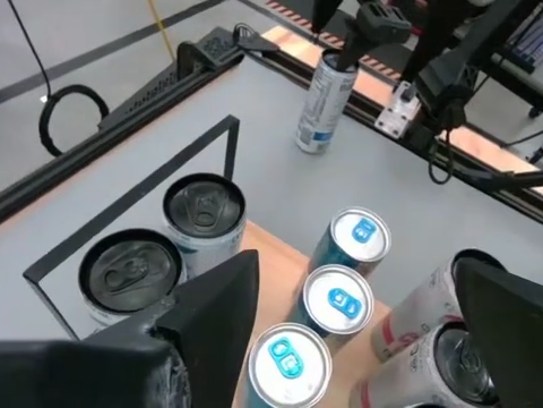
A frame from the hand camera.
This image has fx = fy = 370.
- After mirroring the image horizontally, which of the two has the smaller x coordinate, the pale can at (428, 307) or the silver-grey can at (333, 83)?
= the pale can
- Suppose the pale can at (428, 307) and the silver-grey can at (333, 83) swapped positions. From the camera's view, which side of the pale can at (428, 307) would the silver-grey can at (333, 83) sit on, left or right?
= right
- To stretch a string straight from the camera to one object, which needs the longer string, the silver-grey can at (333, 83) or the blue can at (355, 243)?
= the silver-grey can
